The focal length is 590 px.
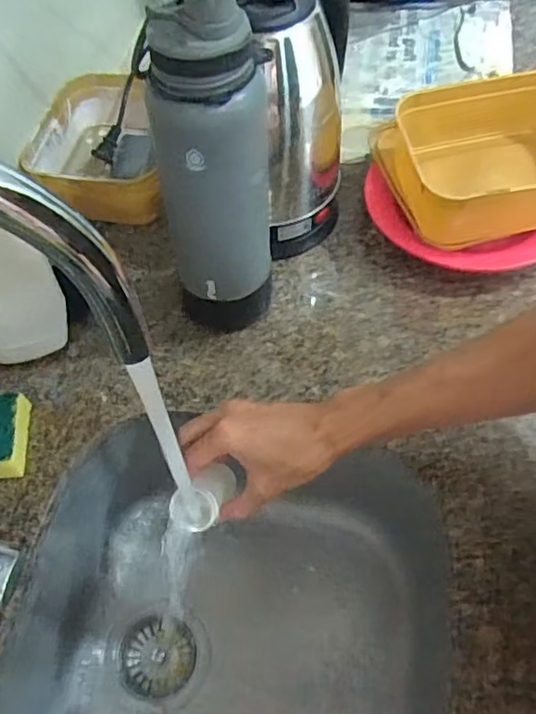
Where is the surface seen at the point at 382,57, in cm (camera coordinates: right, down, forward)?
(15.3, -40.3, 83.8)

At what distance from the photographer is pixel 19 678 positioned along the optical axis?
1.902 ft

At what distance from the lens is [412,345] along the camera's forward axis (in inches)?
23.21

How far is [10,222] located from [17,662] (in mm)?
553

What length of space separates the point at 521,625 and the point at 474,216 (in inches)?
14.23

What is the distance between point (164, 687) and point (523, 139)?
725 millimetres

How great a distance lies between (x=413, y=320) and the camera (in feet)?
1.993

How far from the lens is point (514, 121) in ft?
2.230

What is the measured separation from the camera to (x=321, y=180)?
689 mm

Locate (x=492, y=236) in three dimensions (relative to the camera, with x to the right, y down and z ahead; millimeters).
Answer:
(222, -119, 611)

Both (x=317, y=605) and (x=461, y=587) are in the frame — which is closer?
(x=461, y=587)

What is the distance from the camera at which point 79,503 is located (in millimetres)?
604

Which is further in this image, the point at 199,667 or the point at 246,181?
the point at 199,667

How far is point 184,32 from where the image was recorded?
389 millimetres

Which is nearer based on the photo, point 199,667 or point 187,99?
point 187,99

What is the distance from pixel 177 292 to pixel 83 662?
41.4 cm

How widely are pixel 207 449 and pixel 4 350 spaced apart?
24.6 cm

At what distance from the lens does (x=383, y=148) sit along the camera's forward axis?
0.708 metres

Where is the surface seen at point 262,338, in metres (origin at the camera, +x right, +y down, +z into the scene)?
(-0.007, -0.017, 0.602)

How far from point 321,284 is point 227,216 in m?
0.180

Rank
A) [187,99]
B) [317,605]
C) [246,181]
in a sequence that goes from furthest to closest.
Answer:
[317,605] > [246,181] > [187,99]

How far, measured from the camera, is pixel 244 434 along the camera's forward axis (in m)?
0.458

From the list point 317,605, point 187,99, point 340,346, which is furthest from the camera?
point 317,605
